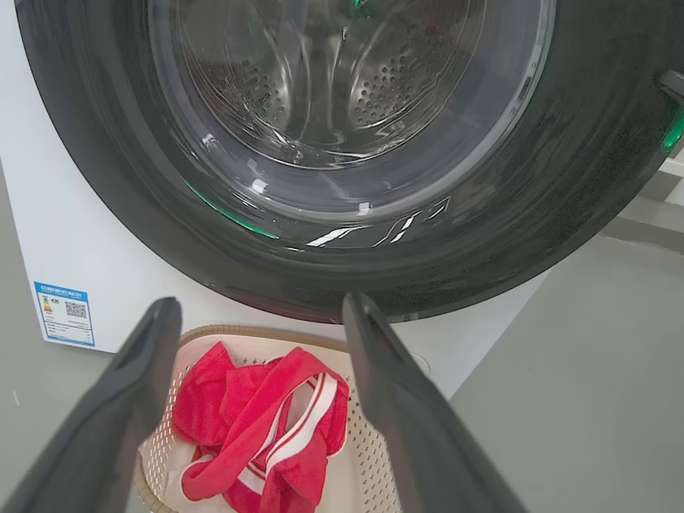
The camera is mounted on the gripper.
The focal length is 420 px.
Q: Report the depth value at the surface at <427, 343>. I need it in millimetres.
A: About 539mm from the camera.
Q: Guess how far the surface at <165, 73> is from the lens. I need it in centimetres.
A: Around 33.2cm.
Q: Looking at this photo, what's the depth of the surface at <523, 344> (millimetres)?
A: Close to 830mm.
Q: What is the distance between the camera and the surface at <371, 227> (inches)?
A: 15.9in or so.
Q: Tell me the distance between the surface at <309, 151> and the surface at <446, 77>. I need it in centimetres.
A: That's roughly 13.8cm.
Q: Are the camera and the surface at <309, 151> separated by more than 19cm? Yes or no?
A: Yes.
